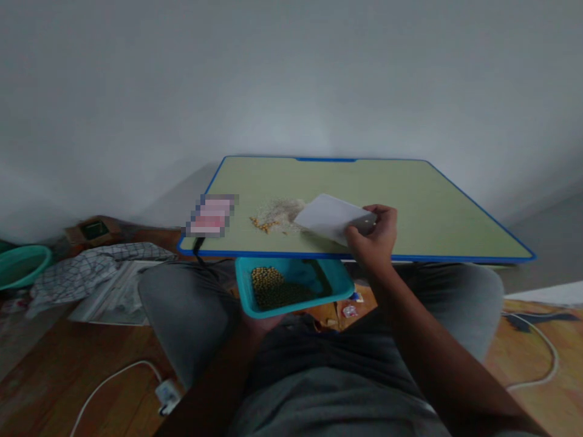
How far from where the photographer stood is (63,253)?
88.2 cm

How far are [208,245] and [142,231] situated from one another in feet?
3.862

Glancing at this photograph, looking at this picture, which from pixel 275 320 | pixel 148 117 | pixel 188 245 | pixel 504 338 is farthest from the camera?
pixel 504 338

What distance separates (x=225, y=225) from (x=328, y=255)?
0.210 meters

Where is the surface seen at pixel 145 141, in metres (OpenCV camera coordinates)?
(-0.550, -0.388, 0.691)

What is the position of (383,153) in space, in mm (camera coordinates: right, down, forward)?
(258, -242, 561)

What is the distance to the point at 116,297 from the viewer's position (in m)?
0.748

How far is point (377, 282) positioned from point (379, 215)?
13.5cm

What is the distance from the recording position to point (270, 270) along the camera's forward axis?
42.1cm

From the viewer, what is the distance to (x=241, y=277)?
32.3cm

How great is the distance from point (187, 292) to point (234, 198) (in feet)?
0.957

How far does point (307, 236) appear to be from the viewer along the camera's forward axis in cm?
36.5

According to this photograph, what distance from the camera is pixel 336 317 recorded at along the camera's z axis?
2.803 ft

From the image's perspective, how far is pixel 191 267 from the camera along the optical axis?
46.9 centimetres

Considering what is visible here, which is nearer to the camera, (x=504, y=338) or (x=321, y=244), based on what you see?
(x=321, y=244)

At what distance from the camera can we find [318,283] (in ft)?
1.329

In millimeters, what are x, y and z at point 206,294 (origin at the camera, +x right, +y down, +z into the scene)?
(-190, 226, 411)

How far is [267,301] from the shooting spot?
0.370 meters

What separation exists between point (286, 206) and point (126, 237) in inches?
45.77

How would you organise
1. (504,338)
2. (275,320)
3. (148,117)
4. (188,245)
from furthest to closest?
(504,338)
(148,117)
(275,320)
(188,245)

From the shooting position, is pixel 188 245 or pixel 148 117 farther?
pixel 148 117

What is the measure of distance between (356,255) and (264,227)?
0.576 feet
